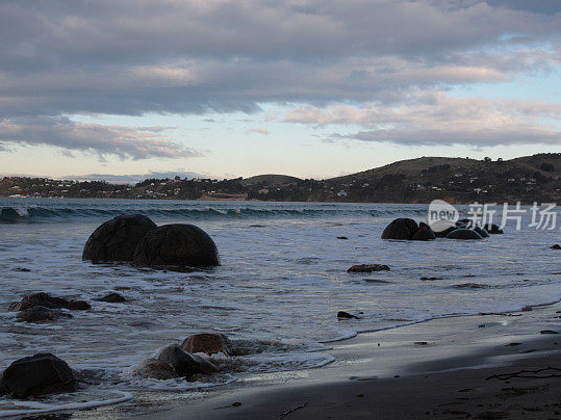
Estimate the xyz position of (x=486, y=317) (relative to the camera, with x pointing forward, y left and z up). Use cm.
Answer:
(776, -261, -137)

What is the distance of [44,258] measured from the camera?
14112mm

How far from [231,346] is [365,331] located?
1.97 meters

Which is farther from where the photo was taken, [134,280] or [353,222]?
[353,222]

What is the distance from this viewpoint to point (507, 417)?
3197 millimetres

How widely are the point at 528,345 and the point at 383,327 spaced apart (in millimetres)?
1859

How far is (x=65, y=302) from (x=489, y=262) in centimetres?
1142

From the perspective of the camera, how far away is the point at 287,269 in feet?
43.8

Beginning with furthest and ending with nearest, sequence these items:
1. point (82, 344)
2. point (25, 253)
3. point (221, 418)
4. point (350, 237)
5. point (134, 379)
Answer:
1. point (350, 237)
2. point (25, 253)
3. point (82, 344)
4. point (134, 379)
5. point (221, 418)

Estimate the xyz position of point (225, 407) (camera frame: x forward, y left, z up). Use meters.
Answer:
(3.86, 0.36, -1.29)

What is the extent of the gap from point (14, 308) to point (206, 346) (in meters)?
3.33

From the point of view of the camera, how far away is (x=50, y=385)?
4157mm

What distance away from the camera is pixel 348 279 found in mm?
11815

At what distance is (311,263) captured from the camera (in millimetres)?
14833

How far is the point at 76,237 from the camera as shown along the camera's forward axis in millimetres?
22303

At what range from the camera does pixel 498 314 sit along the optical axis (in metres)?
7.99

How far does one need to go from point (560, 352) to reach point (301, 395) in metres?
2.38

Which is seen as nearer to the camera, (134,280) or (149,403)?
(149,403)

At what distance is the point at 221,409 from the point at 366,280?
8.17m

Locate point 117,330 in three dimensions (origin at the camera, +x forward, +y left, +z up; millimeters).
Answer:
(6605, 1841, -1356)

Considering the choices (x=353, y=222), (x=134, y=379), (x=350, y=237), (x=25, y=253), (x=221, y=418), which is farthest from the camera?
(x=353, y=222)

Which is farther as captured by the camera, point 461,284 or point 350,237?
point 350,237

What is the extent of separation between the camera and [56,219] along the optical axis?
36853 millimetres
